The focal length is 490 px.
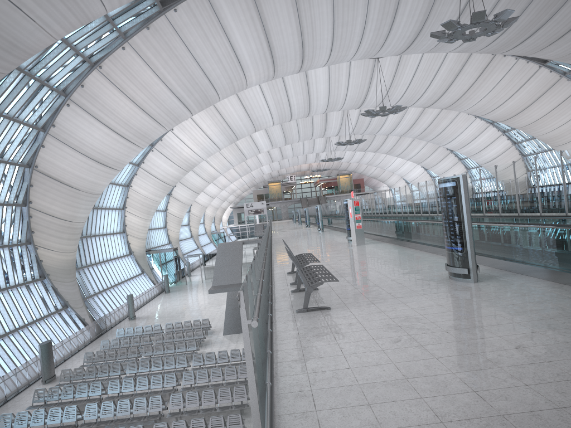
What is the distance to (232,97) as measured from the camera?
44.0 meters

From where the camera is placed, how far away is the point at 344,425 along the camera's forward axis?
351cm

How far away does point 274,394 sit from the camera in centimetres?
426

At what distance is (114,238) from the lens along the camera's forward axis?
45405 millimetres

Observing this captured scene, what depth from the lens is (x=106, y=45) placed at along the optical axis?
25.0 metres

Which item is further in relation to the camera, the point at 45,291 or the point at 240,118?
the point at 240,118

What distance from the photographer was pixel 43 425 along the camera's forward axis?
690 inches

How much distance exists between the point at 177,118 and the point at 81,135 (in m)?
6.57

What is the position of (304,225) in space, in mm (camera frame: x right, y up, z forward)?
(2131, -1304, 56414)

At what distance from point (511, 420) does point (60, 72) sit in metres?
25.6

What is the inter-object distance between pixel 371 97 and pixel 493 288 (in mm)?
43597

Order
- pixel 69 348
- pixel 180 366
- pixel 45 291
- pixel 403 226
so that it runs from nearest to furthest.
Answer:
pixel 403 226
pixel 180 366
pixel 69 348
pixel 45 291

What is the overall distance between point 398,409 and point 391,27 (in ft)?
98.5

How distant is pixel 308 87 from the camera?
149ft

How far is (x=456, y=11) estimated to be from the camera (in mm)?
29480

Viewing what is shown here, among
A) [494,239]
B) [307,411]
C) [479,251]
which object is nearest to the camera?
[307,411]

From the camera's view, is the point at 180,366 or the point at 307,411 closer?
the point at 307,411

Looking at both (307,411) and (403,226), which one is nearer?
(307,411)

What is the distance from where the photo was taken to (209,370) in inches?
861

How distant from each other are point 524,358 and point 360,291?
4482 mm

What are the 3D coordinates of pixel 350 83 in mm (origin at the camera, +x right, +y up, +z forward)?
(6063, 12205, 46155)

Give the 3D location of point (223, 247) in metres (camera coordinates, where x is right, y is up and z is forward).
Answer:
(-4.08, -2.23, 32.73)

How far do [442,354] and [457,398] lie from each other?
112cm
